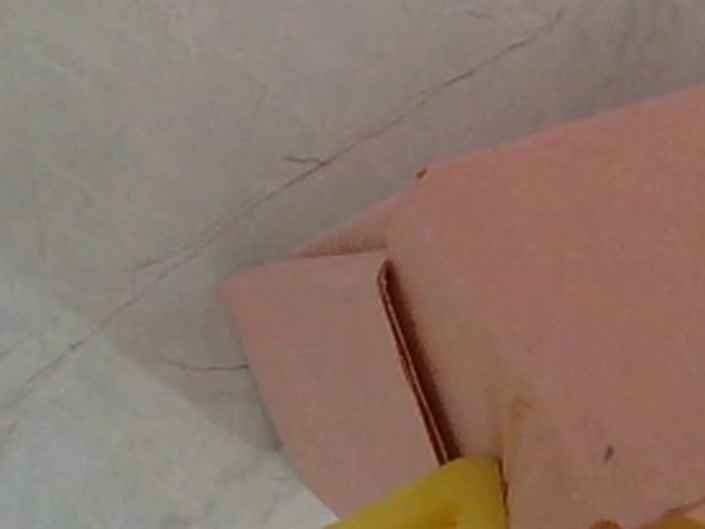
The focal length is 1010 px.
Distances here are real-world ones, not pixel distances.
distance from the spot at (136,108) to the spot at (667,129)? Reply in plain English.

It's about 11.1 cm.

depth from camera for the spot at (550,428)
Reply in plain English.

About 7.8 cm from the camera.

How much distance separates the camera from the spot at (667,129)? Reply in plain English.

I'd say 9.8 cm.

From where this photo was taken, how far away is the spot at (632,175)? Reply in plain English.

I'd say 9.4 cm.

